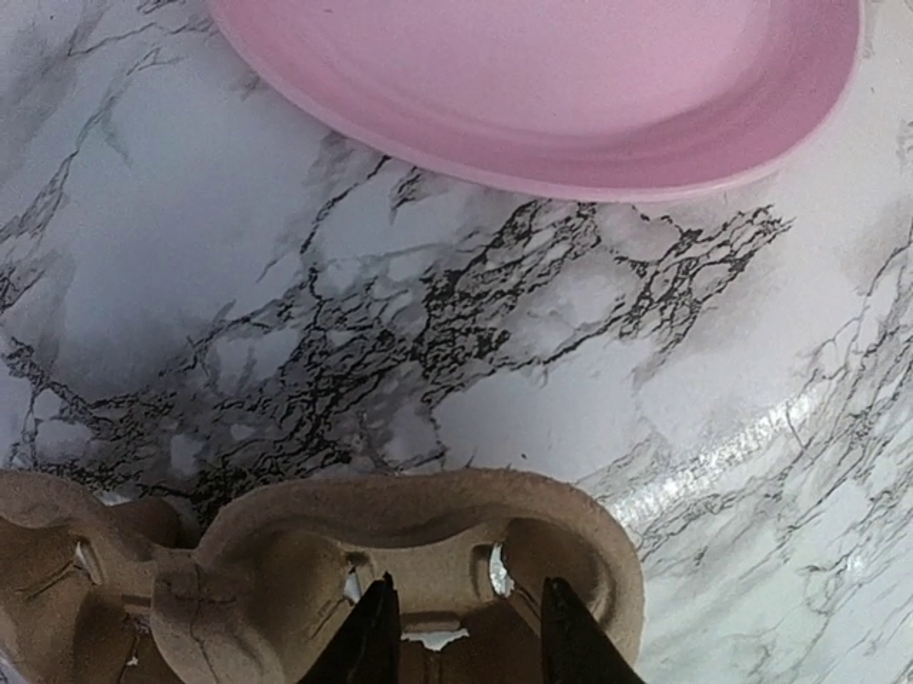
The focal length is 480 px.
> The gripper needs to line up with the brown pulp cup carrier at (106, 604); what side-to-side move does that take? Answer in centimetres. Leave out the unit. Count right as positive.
-14.1
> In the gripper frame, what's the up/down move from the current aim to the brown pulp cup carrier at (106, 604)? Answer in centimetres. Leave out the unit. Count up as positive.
-5.8
